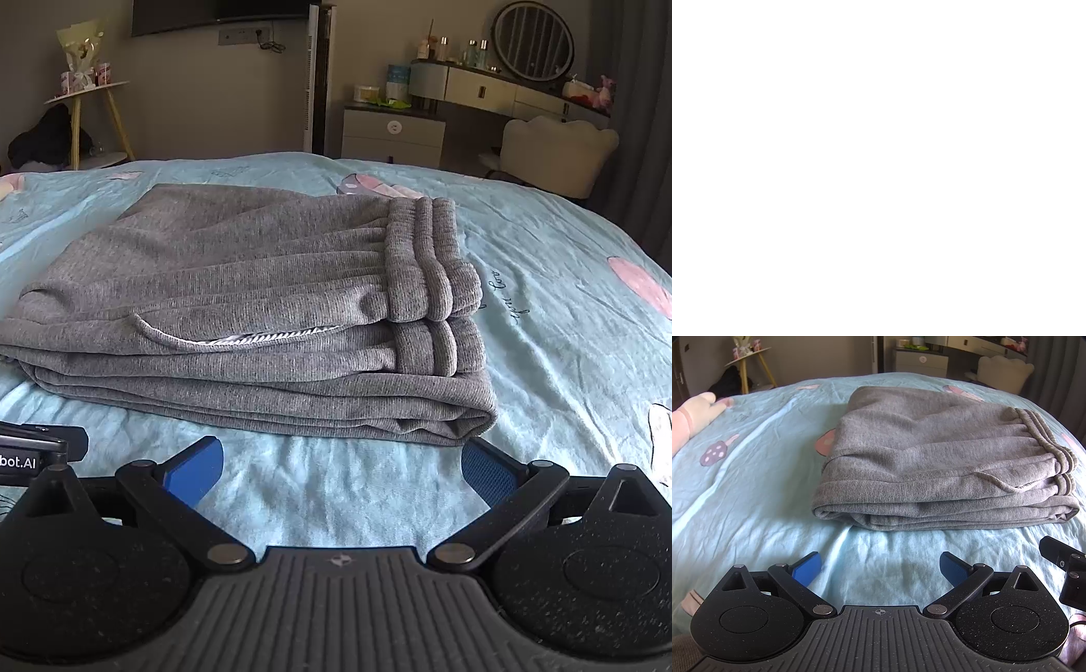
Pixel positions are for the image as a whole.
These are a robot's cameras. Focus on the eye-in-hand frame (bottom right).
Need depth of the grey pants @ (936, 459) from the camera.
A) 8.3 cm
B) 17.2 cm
B) 17.2 cm
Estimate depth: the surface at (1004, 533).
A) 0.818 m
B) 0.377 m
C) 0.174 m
C) 0.174 m
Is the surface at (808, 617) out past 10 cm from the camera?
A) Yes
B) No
B) No
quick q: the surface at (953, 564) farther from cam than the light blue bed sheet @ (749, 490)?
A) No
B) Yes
A) No
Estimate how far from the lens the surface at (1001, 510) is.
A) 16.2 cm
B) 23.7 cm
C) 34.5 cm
A) 16.2 cm
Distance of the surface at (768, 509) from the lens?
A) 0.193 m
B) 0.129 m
A) 0.193 m
